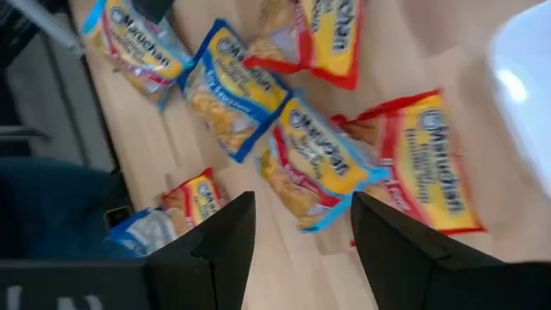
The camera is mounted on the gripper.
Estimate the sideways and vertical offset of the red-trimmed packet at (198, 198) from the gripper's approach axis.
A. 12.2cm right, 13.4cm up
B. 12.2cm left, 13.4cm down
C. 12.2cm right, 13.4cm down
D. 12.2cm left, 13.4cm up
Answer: B
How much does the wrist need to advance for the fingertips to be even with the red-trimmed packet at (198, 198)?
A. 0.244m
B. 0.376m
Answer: A
